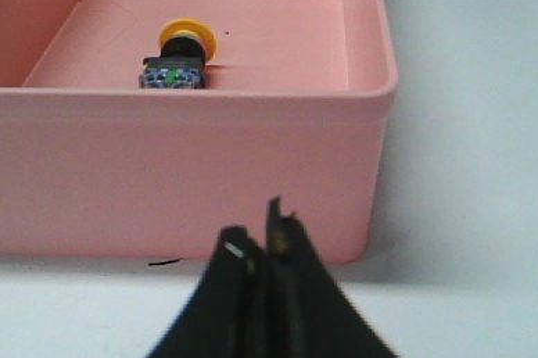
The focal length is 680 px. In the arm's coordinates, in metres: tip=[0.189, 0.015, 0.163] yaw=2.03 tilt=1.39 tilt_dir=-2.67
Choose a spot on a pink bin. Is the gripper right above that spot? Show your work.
Pink bin: pixel (110, 154)
Going straight down, the gripper lands: below the image
Gap right in the image ≈ -0.067 m
Gap up in the image ≈ 0.145 m
Image right, in the arm's axes = (cos(yaw), sin(yaw)) = (cos(2.03), sin(2.03)) = (-0.443, 0.896)
Image up, in the arm's axes = (-sin(yaw), cos(yaw)) = (-0.896, -0.443)
Move = gap right · image right + gap up · image up = -0.067 · (-0.443, 0.896) + 0.145 · (-0.896, -0.443) = (-0.100, -0.124) m
Target = tip + move = (0.189, 0.015) + (-0.100, -0.124) = (0.089, -0.109) m
Distance to move = √((-0.100)² + (-0.124)²) = 0.159 m
Lined up (within 0.02 m)? 0.159 ≥ 0.02, so no
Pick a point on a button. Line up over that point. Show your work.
Button: pixel (178, 56)
Going straight down, the gripper lands: below the image
Gap right in the image ≈ -0.057 m
Gap up in the image ≈ 0.291 m
Image right, in the arm's axes = (cos(yaw), sin(yaw)) = (cos(2.03), sin(2.03)) = (-0.443, 0.896)
Image up, in the arm's axes = (-sin(yaw), cos(yaw)) = (-0.896, -0.443)
Move = gap right · image right + gap up · image up = -0.057 · (-0.443, 0.896) + 0.291 · (-0.896, -0.443) = (-0.235, -0.180) m
Target = tip + move = (0.189, 0.015) + (-0.235, -0.180) = (-0.046, -0.165) m
Distance to move = √((-0.235)² + (-0.180)²) = 0.296 m
Lined up to begin with (within 0.02 m)? 0.296 ≥ 0.02, so no
